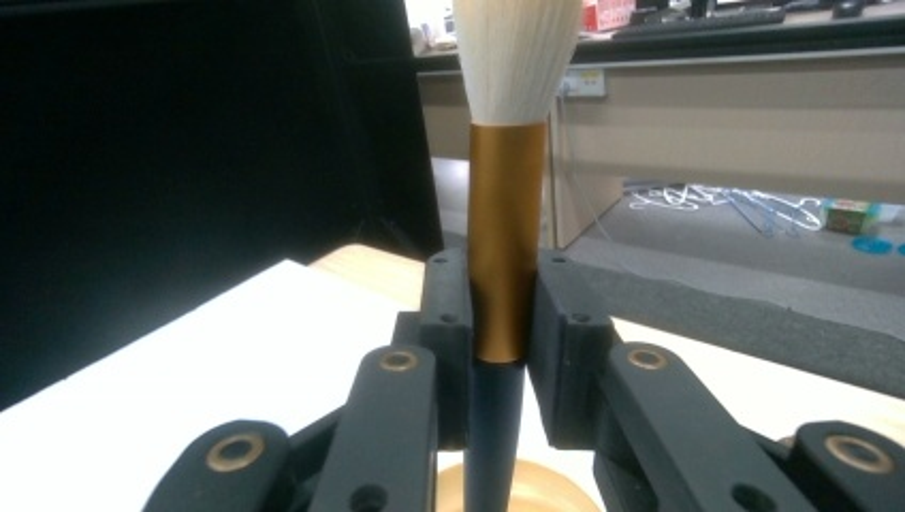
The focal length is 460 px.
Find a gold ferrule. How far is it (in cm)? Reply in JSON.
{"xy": [506, 146], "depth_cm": 8.5}
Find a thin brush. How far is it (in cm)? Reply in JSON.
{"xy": [517, 35], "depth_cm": 7.6}
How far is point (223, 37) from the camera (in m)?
1.091
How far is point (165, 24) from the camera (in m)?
1.005
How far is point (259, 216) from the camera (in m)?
1.186
